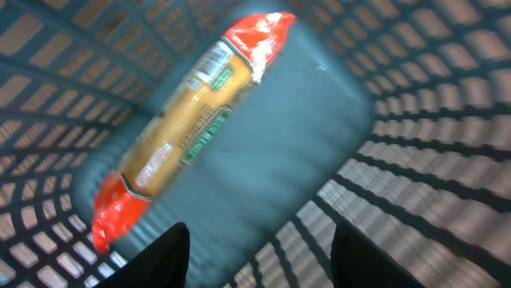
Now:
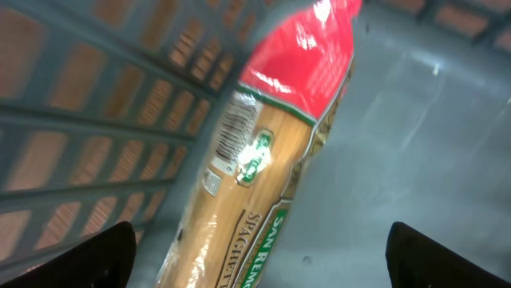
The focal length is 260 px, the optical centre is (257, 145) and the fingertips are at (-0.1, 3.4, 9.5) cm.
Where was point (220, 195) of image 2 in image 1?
[198, 91]
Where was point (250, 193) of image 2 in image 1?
[213, 95]
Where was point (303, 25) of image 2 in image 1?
[264, 19]
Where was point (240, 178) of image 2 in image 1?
[211, 86]
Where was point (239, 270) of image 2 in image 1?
[193, 138]
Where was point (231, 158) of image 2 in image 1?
[209, 74]
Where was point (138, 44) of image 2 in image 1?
out of view
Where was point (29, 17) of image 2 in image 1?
out of view
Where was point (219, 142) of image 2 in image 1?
[204, 65]
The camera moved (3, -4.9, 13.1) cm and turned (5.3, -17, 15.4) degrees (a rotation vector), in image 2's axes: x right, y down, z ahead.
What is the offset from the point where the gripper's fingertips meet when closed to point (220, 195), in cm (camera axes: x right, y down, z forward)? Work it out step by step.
Match in image 1: (198, 91)
Lens distortion: small
With the camera's turn undone = (198, 91) rotated by (-5.3, 17, -15.4) degrees = (267, 123)
Disparity in y = 123 − 195 = -72 px
Pixels from centre = 123 − 145 = -22 px
Depth = (focal length × move down − pixels from centre × move ahead) / disparity = (260 × (-4.9) − (-22) × 13.1) / (-72) = (-1274 − (-288.2)) / (-72) = -985.8 / (-72) = 13.7 cm
Right of the camera = (x − centre x) × depth / focal length = (220 − 257) × 13.7 / 260 = -1.9 cm
Down from the camera = (y − centre y) × depth / focal length = (195 − 145) × 13.7 / 260 = 2.6 cm
Offset = (right, down, depth) − fingertips = (-1.9, 2.6, 13.7) − (-0.1, 3.4, 9.5) = (-1.8, -0.8, 4.2) cm
Would the fingertips close on that exact spot? no
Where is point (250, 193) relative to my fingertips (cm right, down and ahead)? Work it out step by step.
Match in image 1: (213, 95)
Lens distortion: small
With the camera's turn undone = (213, 95) rotated by (-5.3, 17, -15.4) degrees = (282, 123)
Disparity in y = 123 − 193 = -70 px
Pixels from centre = 123 − 145 = -22 px
Depth = (focal length × move down − pixels from centre × move ahead) / disparity = (260 × (-4.9) − (-22) × 13.1) / (-70) = (-1274 − (-288.2)) / (-70) = -985.8 / (-70) = 14.1 cm
Right of the camera = (x − centre x) × depth / focal length = (250 − 257) × 14.1 / 260 = -0.4 cm
Down from the camera = (y − centre y) × depth / focal length = (193 − 145) × 14.1 / 260 = 2.6 cm
Offset = (right, down, depth) − fingertips = (-0.4, 2.6, 14.1) − (-0.1, 3.4, 9.5) = (-0.3, -0.8, 4.6) cm
Would the fingertips close on that exact spot? no
